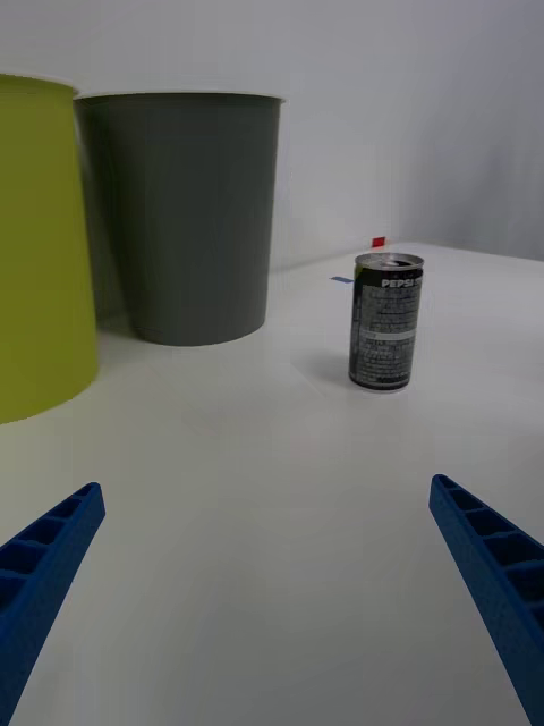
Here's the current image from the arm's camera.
Give me the width of the can, please.
51 mm

I'm about to grab the gray bin at pixel (187, 216). How wide is it?
164 mm

Report the longest visible dimension of the can.
112 mm

Depth of the light green bin at pixel (34, 244) from the viewer?
304 mm

